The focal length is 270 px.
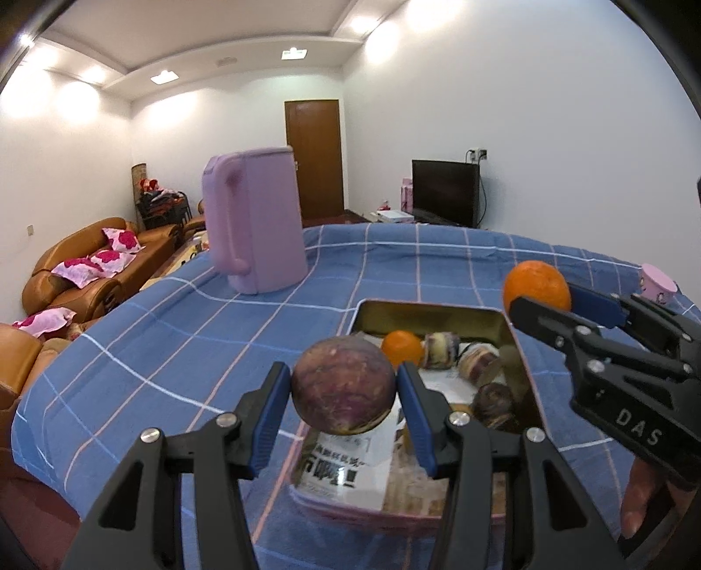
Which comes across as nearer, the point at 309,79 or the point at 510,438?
the point at 510,438

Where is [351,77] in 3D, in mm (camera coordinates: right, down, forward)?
(121, -3358, 3014)

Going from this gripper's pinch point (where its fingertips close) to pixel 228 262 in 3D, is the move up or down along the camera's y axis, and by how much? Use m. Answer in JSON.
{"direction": "up", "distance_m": 0.082}

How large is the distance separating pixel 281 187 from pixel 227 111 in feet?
13.873

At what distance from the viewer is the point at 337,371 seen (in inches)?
4.15

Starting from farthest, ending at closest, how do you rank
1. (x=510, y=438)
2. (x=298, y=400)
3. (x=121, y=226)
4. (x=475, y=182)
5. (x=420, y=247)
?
(x=121, y=226)
(x=475, y=182)
(x=420, y=247)
(x=298, y=400)
(x=510, y=438)

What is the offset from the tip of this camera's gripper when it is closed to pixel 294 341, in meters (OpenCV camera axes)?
(-0.052, 0.009, 0.149)

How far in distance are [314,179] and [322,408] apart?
4.458 m

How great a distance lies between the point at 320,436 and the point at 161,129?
15.669ft

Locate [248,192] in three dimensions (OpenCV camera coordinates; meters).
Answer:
(-0.127, -0.144, 0.324)

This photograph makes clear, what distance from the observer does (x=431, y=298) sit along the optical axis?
1.153 feet

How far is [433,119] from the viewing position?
5.715ft

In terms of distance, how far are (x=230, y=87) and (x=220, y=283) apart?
14.453 ft

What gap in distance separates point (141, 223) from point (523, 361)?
4525mm

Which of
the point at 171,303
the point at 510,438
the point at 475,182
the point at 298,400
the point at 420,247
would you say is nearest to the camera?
the point at 510,438

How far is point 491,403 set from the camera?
164 millimetres

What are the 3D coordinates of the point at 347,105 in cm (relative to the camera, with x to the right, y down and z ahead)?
(6.5, -310.1, 344.8)

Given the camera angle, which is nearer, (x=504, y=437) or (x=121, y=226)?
(x=504, y=437)

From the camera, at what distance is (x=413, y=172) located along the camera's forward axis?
77.14 inches

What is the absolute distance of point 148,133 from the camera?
2766 millimetres

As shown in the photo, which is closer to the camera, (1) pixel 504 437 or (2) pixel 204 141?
(1) pixel 504 437

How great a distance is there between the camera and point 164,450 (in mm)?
59

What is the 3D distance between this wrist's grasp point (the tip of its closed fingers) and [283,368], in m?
0.033

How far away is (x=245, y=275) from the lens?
1.232 feet

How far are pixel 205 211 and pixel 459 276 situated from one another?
376 mm

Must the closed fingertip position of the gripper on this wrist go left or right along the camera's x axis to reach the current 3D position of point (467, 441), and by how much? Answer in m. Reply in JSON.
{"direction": "right", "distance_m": 0.036}

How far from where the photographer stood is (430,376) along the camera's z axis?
228 mm
